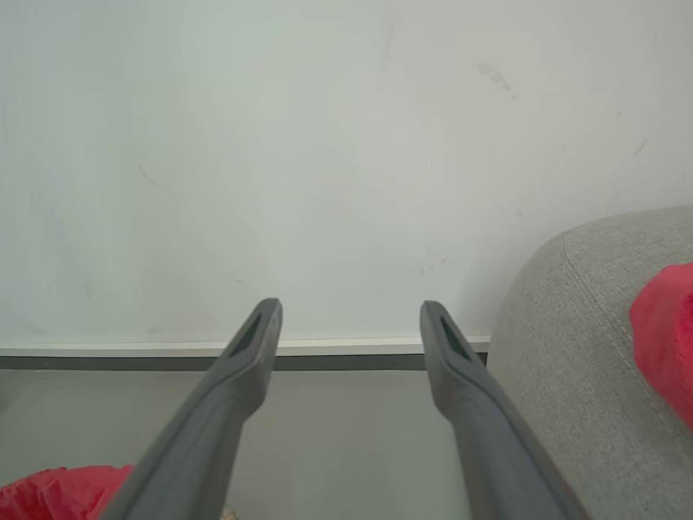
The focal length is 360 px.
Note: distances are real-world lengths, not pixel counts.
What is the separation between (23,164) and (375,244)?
1.591 feet

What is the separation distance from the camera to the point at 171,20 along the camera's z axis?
37.0 cm

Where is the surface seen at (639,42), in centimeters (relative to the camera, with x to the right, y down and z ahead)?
(27.6, -20.5, 32.4)

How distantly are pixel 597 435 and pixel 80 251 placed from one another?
668mm

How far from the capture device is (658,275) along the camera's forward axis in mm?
173

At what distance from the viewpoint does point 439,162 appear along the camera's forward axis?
40.9cm

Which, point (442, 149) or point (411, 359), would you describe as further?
point (411, 359)

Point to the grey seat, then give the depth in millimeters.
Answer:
(580, 361), 208 millimeters

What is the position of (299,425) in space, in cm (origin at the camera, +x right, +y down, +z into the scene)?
(-7.4, 25.7, 53.2)

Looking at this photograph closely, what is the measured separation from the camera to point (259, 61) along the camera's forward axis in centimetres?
38.0

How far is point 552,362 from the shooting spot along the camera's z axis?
0.23 meters

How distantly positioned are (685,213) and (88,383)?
911mm

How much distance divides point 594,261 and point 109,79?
0.52 m

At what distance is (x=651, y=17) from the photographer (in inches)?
12.33

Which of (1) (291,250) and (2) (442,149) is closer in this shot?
(2) (442,149)

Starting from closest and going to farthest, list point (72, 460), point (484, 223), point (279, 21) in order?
point (279, 21) → point (484, 223) → point (72, 460)

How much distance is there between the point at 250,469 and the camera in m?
0.48

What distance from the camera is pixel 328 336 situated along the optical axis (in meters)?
0.58
